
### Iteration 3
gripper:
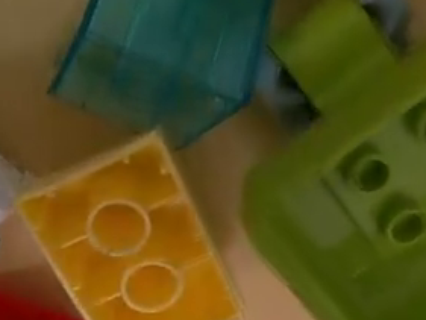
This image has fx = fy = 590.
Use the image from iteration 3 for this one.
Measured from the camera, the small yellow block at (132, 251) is 12.2 centimeters away.

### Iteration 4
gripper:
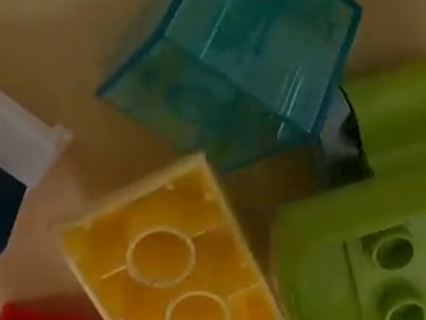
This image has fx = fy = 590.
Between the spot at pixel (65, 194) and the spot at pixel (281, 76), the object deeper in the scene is the spot at pixel (65, 194).

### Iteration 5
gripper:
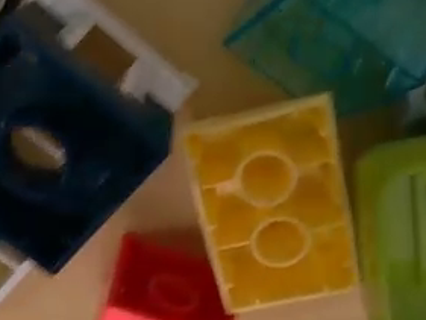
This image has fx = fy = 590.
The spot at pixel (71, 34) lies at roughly 12.5 centimeters from the camera.
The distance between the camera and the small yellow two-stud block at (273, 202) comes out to 12.8 centimeters.

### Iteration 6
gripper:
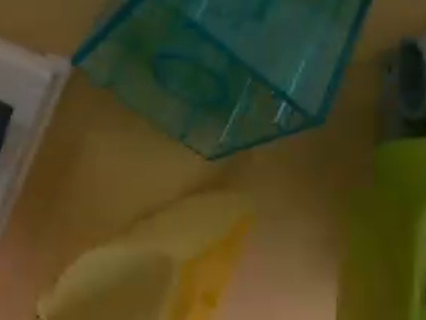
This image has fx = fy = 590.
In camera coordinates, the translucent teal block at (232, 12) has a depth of 8.5 centimeters.
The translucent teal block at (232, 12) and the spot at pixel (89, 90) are 3.7 centimeters apart.
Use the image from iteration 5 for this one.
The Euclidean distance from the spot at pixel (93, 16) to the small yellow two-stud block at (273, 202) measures 5.5 centimeters.
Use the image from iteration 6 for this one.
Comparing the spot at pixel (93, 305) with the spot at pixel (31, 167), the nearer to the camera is the spot at pixel (93, 305).
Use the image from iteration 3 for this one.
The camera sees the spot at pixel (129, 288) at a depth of 12.6 centimeters.
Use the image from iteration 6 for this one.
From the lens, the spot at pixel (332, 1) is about 9.3 centimeters away.
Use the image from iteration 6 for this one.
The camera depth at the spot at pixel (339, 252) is 12.9 centimeters.
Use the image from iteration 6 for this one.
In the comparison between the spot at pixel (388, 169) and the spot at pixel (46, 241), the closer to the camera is the spot at pixel (388, 169).
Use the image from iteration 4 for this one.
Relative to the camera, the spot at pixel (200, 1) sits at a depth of 9.7 centimeters.
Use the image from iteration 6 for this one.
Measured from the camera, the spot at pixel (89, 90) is 11.0 centimeters away.
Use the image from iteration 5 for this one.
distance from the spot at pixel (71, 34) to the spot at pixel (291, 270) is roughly 7.1 centimeters
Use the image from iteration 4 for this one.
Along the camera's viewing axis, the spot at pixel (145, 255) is 11.4 centimeters out.
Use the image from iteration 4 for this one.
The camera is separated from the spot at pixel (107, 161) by 12.8 centimeters.
